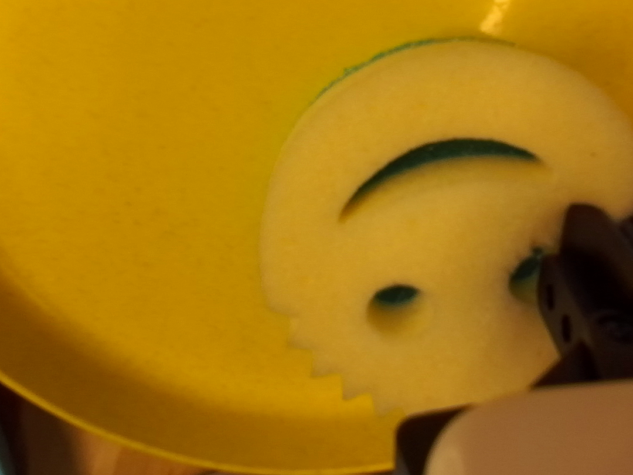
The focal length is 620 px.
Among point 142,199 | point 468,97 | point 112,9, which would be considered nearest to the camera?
point 468,97

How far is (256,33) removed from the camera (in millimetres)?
167

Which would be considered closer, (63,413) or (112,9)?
(112,9)

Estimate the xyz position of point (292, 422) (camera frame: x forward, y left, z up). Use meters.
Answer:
(0.211, 0.008, -0.063)

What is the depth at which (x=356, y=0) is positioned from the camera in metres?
0.16

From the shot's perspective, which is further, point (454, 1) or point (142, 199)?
point (142, 199)

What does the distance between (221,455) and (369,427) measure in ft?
0.16

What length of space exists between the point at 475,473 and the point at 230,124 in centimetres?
13.0

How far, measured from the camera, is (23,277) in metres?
0.19

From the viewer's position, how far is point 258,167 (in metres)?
0.18

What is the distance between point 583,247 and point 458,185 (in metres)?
0.03

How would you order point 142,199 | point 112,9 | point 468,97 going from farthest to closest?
point 142,199 → point 112,9 → point 468,97

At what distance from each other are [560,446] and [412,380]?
100 mm

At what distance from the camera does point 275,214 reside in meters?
0.15

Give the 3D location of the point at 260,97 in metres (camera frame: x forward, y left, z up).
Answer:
(0.173, 0.015, 0.038)

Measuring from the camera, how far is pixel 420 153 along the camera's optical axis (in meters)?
0.15

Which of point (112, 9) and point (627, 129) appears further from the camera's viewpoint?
point (112, 9)

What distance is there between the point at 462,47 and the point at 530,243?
4.9 centimetres

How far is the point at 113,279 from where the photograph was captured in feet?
0.64

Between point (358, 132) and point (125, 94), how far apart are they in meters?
0.07

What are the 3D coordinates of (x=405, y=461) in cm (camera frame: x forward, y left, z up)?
(9.4, -1.4, -3.5)

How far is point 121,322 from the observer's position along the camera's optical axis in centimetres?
20.0

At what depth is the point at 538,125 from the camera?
138mm
